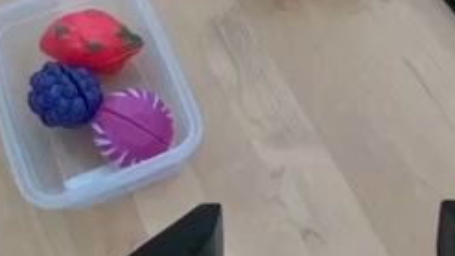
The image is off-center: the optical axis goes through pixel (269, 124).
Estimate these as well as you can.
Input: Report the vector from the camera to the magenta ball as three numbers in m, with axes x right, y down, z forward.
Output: [-0.093, -0.003, 0.395]
